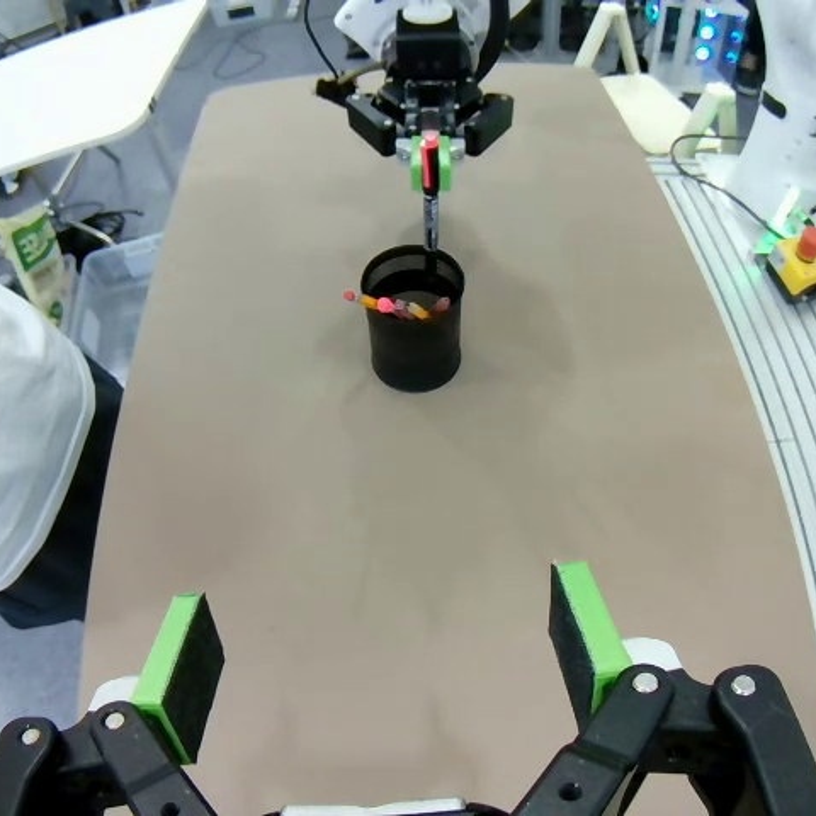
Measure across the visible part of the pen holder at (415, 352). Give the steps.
True size ≈ 12.4 cm
Edge pixels: (412, 247), (412, 391)
Size in the image = 391 - 247 = 144 px
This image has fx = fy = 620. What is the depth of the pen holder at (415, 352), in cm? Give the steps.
Distance from the camera = focal length * true size / size in the image = 620 * 12.4 / 144 = 53.4 cm
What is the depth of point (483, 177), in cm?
68.1
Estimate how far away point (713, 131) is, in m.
0.933
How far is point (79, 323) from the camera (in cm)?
170.7
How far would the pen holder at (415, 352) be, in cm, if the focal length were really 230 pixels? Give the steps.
Distance from the camera = focal length * true size / size in the image = 230 * 12.4 / 144 = 19.8 cm
